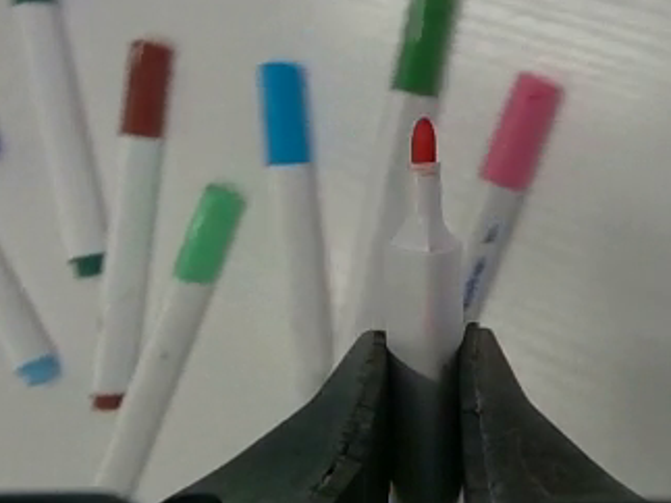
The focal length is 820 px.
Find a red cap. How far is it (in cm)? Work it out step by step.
Position in the image: (148, 59)
Opposite edges: (141, 136), (153, 39)
Apparent size = √((153 − 141)² + (136 − 39)²) = 98 px
True size ≈ 3.1 cm
Distance = focal length × true size / apparent size = 820 × 3.1 / 98 = 25.9 cm
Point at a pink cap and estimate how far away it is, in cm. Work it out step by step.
Position in the image: (518, 144)
Opposite edges: (501, 187), (542, 78)
Apparent size = √((542 − 501)² + (187 − 78)²) = 116 px
True size ≈ 3.1 cm
Distance = focal length × true size / apparent size = 820 × 3.1 / 116 = 21.9 cm
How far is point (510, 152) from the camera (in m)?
0.223
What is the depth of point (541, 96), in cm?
22.0
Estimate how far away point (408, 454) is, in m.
0.132
